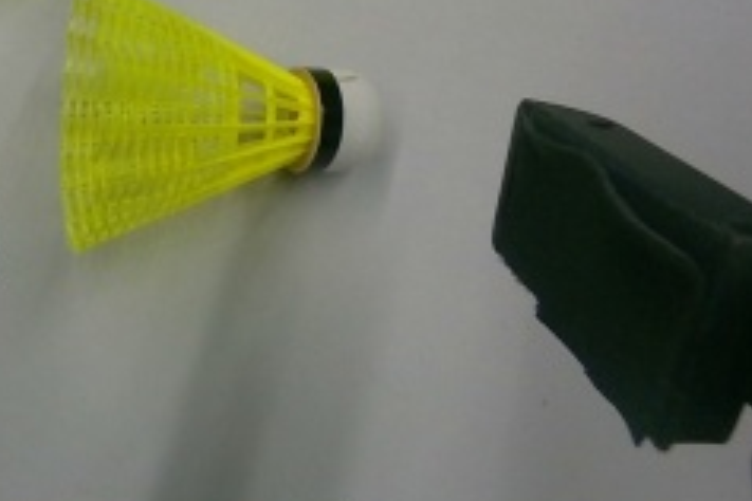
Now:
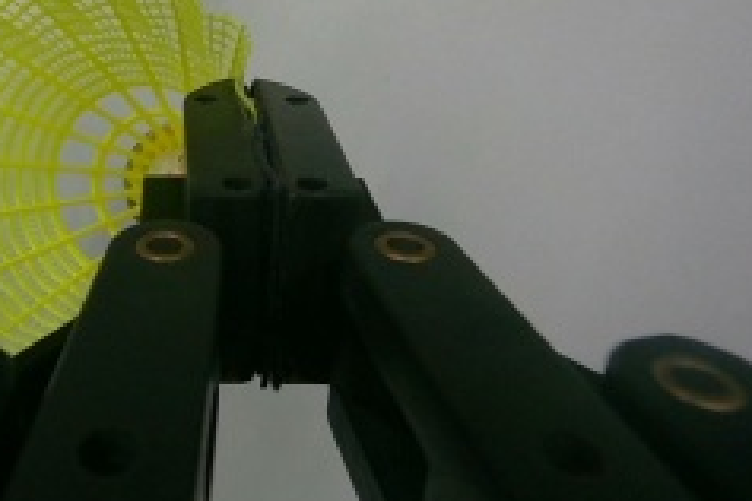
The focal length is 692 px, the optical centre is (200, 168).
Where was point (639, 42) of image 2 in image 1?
[442, 66]
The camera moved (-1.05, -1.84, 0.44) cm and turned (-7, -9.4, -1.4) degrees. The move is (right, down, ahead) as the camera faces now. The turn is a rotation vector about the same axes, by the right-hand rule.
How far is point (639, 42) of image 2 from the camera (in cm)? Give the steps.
In image 1: (442, 66)
Lens distortion: small
Without the rotation = (442, 66) rotated by (7, 9.4, 1.4) degrees = (591, -26)
Shift in y = -26 - 42 = -68 px
Pixels from centre = -26 - 168 = -194 px
Depth = (focal length * move down - pixels from centre * move ahead) / shift = (692 * (-1.84) - (-194) * 0.44) / (-68) = (-1273.28 - (-85.36)) / (-68) = -1187.92 / (-68) = 17.5 cm
